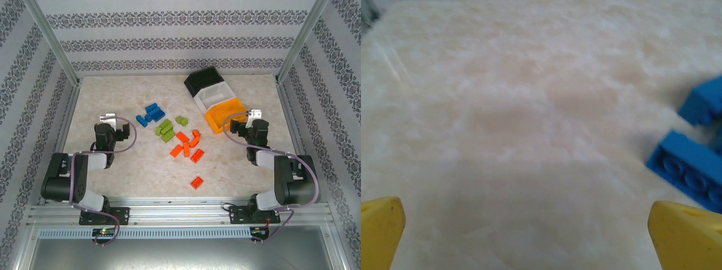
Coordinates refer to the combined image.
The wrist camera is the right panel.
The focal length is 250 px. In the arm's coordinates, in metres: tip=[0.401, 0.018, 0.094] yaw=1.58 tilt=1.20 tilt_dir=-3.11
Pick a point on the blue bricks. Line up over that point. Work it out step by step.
Blue bricks: at (695, 170)
Where the gripper would land: (530, 264)
Error right in the picture ≈ 0.110 m
Error up in the picture ≈ 0.050 m
Picture right, in the arm's axes = (cos(yaw), sin(yaw)) = (cos(1.58), sin(1.58)) = (-0.009, 1.000)
Picture up, in the arm's axes = (-sin(yaw), cos(yaw)) = (-1.000, -0.009)
Move = error right × picture right + error up × picture up = 0.110 × (-0.009, 1.000) + 0.050 × (-1.000, -0.009) = (-0.051, 0.110) m
Goal = tip + move = (0.401, 0.018) + (-0.051, 0.110) = (0.350, 0.128) m
Distance to move = √((-0.051)² + 0.110²) = 0.121 m
Already lined up (within 0.02 m)? 0.121 ≥ 0.02, so no
